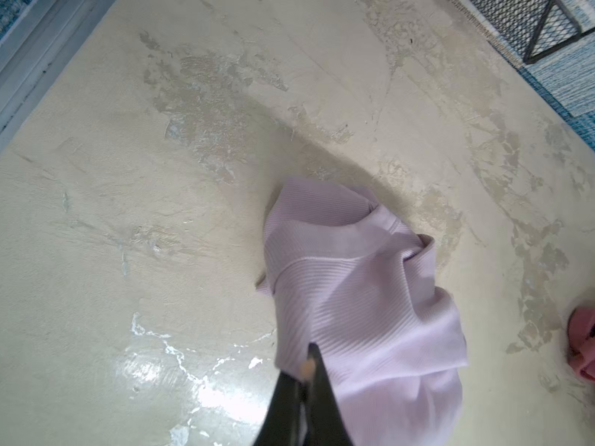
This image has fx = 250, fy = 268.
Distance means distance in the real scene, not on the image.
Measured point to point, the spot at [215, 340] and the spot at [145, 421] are 8 centimetres apart.
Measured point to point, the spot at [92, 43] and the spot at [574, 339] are 67 centimetres apart.
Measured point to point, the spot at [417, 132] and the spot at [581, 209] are 32 centimetres apart.
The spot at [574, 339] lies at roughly 36 centimetres from the camera.
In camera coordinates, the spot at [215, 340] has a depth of 24 centimetres.
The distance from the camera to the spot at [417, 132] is 30 centimetres.
